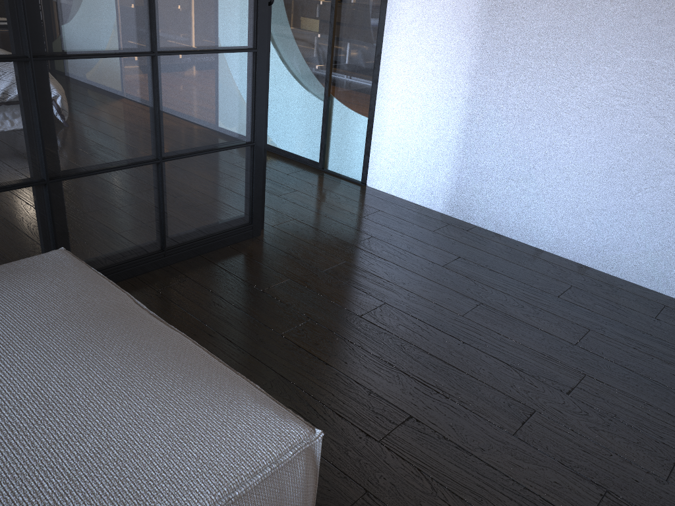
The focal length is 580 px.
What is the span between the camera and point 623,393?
1861 mm

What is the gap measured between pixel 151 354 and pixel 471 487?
2.77 feet

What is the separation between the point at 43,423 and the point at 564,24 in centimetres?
244

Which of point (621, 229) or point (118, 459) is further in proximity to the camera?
point (621, 229)

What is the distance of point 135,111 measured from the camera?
2022 millimetres

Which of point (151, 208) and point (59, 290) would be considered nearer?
point (59, 290)

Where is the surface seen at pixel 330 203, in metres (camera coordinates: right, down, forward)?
(-0.04, -0.29, 3.14)

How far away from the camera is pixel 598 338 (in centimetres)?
214

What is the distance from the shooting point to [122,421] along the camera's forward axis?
40.0 inches

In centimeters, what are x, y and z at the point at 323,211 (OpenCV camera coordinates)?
(-7, -23, 302)

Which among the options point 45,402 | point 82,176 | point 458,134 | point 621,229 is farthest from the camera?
point 458,134

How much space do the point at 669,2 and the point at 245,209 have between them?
6.10ft

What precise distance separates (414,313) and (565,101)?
120 cm

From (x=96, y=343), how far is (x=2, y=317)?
0.74ft

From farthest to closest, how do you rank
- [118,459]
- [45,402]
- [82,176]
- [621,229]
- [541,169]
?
[541,169]
[621,229]
[82,176]
[45,402]
[118,459]

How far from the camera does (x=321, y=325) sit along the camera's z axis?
206 cm

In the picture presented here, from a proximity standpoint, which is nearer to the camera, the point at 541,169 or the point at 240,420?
the point at 240,420

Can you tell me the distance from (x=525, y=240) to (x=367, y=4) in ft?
4.95

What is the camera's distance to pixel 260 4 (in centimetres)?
224

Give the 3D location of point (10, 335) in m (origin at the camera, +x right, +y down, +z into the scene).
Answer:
(-0.66, 0.16, 1.18)

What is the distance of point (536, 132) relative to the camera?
2690 millimetres

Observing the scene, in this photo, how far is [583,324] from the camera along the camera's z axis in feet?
7.29

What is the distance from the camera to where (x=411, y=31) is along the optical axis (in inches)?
117
